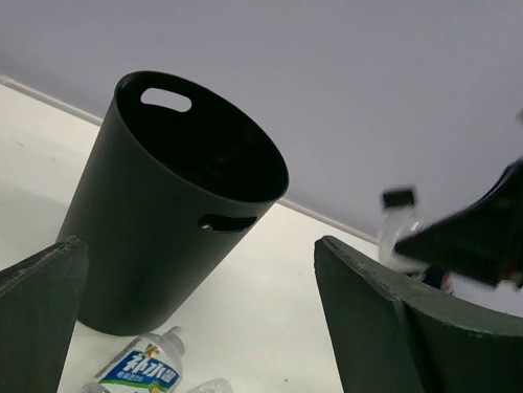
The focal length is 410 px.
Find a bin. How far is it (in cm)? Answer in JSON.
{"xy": [173, 213], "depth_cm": 34.4}
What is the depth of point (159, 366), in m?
0.406
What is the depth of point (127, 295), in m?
0.422
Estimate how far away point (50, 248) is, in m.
0.129
